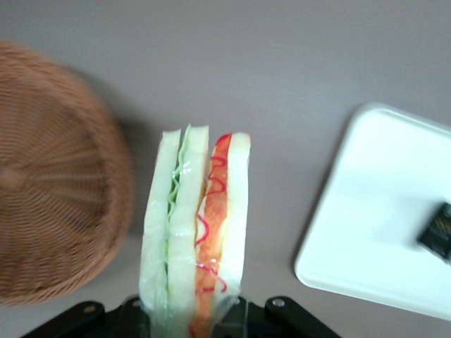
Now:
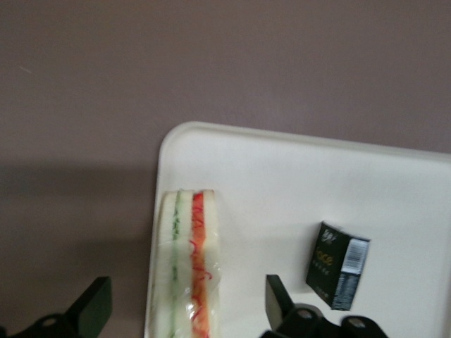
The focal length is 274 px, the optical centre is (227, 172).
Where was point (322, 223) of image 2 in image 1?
[444, 202]
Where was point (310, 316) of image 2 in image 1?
on the gripper
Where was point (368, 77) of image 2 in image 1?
out of view
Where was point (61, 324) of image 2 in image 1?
on the gripper
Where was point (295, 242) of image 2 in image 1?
[419, 211]
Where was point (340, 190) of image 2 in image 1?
out of view
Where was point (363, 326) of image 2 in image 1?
on the gripper
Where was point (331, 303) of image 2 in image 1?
[448, 258]
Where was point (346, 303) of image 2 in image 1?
out of view
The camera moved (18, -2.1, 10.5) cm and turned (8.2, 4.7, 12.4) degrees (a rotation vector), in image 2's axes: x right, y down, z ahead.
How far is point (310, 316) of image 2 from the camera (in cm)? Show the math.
Same point in image 1: it moves with the camera, so can't triangulate
Depth by eye ~ 10.3 cm
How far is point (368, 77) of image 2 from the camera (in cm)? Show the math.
Same point in image 1: out of view, so can't triangulate
Depth by eye ~ 30.6 cm
